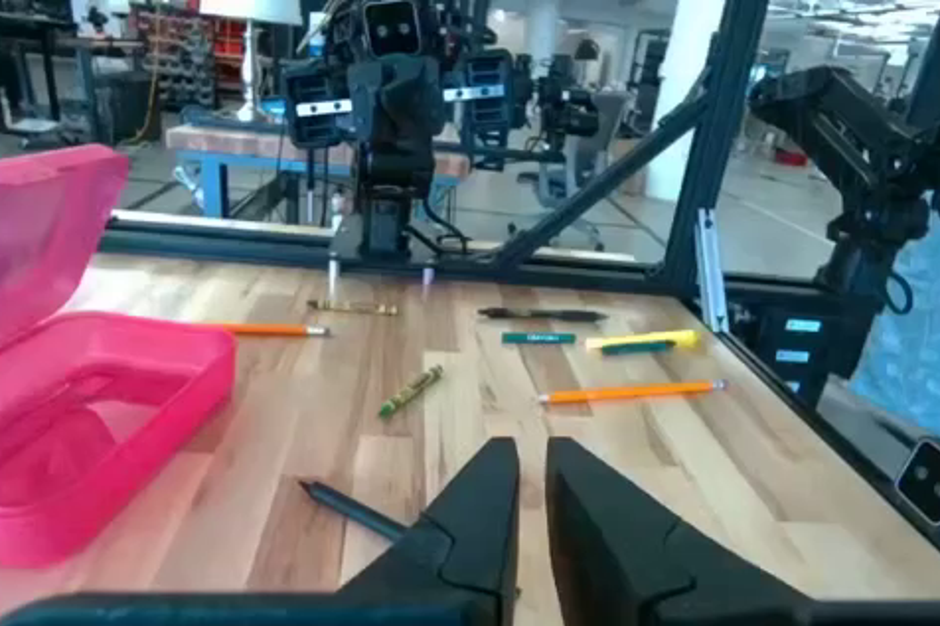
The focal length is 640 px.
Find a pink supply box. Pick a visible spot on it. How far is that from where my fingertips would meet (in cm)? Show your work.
Where the fingertips would meet: at (539, 472), depth ≈ 11.0 cm
Pink supply box: at (22, 411), depth ≈ 40.9 cm
Ahead = object depth - fingertip depth = 40.9 - 11.0 = 29.9 cm
Right of the fingertips ≈ -30.5 cm
Down from the fingertips ≈ 1.4 cm
Total distance = sqrt(ahead^2 + right^2 + down^2) = sqrt(29.9^2 + (-30.5)^2 + 1.4^2) = 42.7 cm
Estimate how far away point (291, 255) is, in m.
0.739
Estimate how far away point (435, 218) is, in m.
0.768
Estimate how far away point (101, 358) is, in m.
0.462
